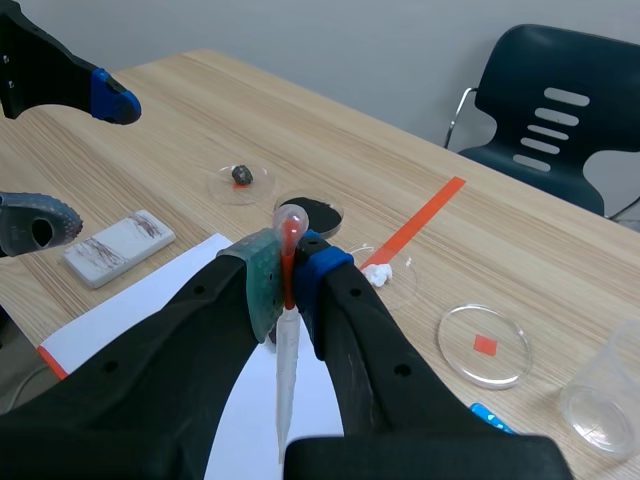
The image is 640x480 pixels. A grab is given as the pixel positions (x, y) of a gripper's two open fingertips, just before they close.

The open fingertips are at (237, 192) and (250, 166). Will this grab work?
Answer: Yes

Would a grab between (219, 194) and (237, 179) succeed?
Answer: No

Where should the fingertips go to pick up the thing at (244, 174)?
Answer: [[230, 190], [250, 166]]

